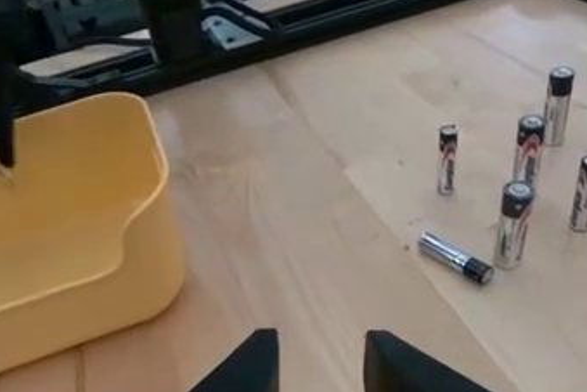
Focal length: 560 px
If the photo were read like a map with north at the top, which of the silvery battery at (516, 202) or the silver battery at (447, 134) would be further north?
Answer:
the silver battery
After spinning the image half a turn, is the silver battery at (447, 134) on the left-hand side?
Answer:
yes
